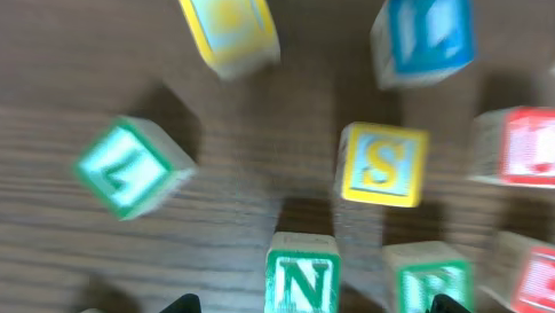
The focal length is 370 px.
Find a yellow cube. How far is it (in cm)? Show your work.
Pixel: (223, 1)
Endpoints: (192, 33), (267, 4)
Apparent span = √((267 - 192)² + (33 - 4)²) = 80 px
Actual span ≈ 3.0 cm
Depth = focal length × actual span / apparent span = 370 × 3.0 / 80 = 13.9 cm
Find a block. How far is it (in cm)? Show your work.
Pixel: (381, 154)
Endpoints: (339, 159), (422, 170)
Apparent span = √((422 - 339)² + (170 - 159)²) = 84 px
Actual span ≈ 3.3 cm
Depth = focal length × actual span / apparent span = 370 × 3.3 / 84 = 14.5 cm
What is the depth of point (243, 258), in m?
0.179
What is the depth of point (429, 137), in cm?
17.6
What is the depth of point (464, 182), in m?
0.178
